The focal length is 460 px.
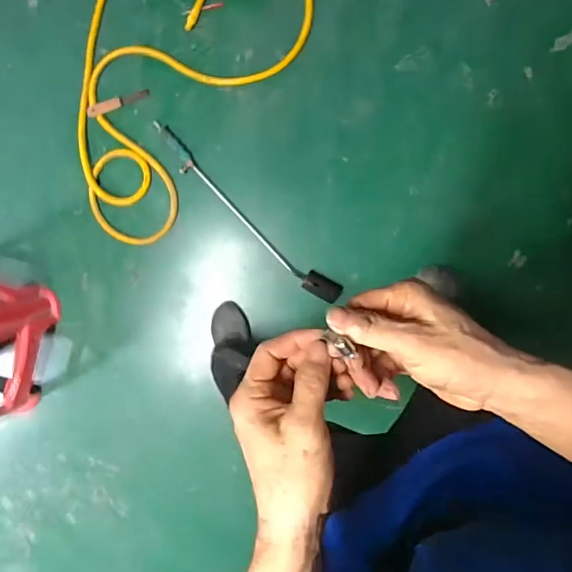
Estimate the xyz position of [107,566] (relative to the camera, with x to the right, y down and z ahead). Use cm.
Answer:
(-51.6, 79.2, 137.2)

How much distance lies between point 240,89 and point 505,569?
3.779 feet

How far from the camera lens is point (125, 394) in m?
1.325

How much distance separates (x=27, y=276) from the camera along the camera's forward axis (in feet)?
4.108

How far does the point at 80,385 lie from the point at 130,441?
0.722ft

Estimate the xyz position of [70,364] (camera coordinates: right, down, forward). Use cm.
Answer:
(-61.0, 21.7, 127.9)

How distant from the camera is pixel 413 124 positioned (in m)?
1.216

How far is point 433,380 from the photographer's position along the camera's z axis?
0.314 meters

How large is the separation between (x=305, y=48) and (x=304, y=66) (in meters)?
0.049

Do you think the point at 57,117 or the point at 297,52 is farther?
the point at 57,117

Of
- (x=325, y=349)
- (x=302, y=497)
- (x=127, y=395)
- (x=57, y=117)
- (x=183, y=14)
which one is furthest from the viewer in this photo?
(x=57, y=117)

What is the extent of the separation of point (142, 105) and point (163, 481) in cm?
108.0

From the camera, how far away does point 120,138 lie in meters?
1.189

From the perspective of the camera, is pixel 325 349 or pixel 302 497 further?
pixel 325 349

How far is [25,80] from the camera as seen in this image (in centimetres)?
139.6

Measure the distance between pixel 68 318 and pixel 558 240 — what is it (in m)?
1.313

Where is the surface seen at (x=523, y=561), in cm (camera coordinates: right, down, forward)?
(15.1, 17.5, 33.4)

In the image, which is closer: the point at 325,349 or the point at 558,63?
the point at 325,349

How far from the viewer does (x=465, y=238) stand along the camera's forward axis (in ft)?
4.188

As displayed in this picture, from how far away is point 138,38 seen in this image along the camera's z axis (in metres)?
1.165

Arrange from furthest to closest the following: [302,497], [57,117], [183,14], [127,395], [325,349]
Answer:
[57,117], [127,395], [183,14], [325,349], [302,497]

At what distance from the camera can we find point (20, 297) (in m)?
1.190

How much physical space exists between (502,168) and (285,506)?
1.156 metres
